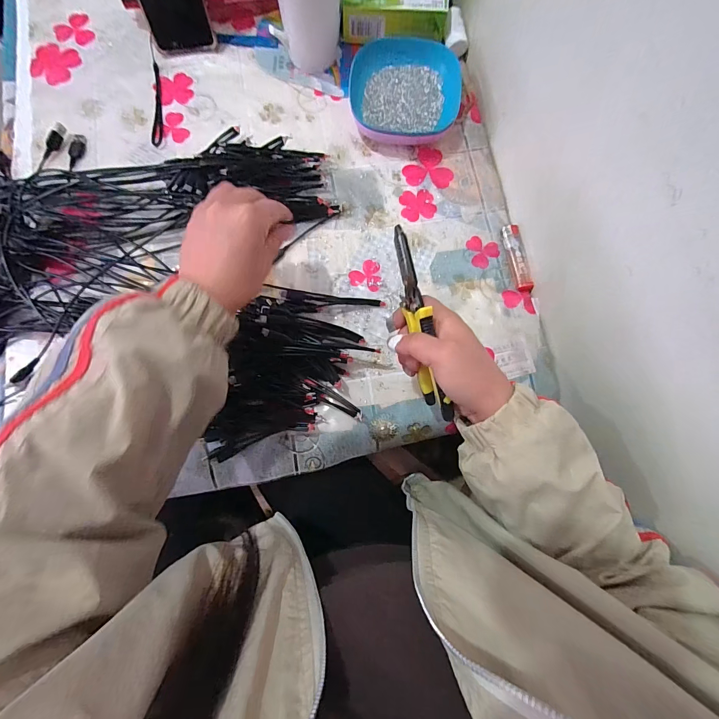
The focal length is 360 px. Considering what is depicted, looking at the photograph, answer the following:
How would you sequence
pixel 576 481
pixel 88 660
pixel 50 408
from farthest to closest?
pixel 576 481 > pixel 50 408 > pixel 88 660

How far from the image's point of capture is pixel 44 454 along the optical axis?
0.725ft

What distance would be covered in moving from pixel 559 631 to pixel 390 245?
0.393 m

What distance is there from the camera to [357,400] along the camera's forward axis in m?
0.414

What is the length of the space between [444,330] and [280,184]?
0.283m

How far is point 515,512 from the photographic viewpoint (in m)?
0.296

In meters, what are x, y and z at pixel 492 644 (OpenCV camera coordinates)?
(0.074, 0.157, 0.198)

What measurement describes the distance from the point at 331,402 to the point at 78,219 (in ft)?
1.210

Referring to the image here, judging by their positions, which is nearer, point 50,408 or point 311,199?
point 50,408

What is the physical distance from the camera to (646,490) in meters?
0.329

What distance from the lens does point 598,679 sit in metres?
0.177

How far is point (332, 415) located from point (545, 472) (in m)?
0.221

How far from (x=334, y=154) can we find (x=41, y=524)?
472 mm

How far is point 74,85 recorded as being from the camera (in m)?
0.470

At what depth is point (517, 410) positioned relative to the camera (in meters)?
0.276

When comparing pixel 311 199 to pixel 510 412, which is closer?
pixel 510 412

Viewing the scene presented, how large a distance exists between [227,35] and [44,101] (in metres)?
0.251

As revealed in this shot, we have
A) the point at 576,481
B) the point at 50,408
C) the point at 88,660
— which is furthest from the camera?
the point at 576,481

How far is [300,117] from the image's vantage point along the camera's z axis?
1.564ft

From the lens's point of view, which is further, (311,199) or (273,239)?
(311,199)

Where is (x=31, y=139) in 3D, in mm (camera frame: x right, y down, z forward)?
(-413, -278, 453)

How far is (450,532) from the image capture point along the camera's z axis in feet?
1.017

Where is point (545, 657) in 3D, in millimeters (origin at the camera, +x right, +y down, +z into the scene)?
(97, 155, 187)
